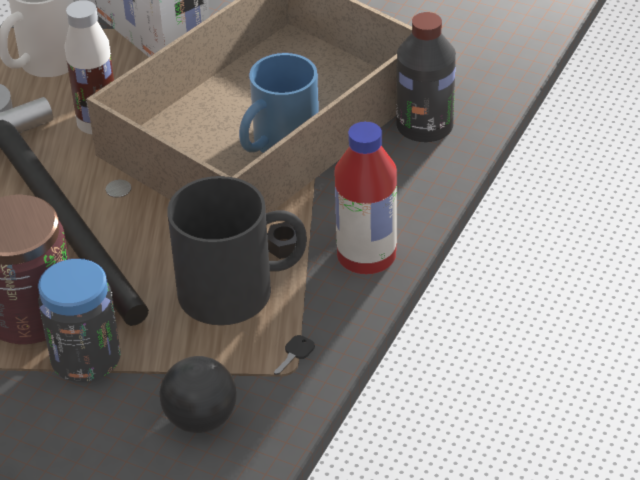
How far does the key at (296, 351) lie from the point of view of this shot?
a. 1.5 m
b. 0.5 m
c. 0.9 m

a.

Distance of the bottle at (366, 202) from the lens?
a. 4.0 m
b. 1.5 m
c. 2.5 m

b.

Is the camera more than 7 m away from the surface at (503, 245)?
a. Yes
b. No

b.

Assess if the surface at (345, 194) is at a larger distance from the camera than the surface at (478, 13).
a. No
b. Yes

a.

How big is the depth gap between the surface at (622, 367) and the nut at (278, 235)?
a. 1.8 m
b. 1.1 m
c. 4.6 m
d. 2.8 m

b.

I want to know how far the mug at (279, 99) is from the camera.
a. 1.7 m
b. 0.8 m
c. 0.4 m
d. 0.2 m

a.

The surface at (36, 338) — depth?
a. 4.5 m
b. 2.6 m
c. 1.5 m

c.

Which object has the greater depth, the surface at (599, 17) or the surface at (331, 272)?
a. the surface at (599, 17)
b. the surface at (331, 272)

a.

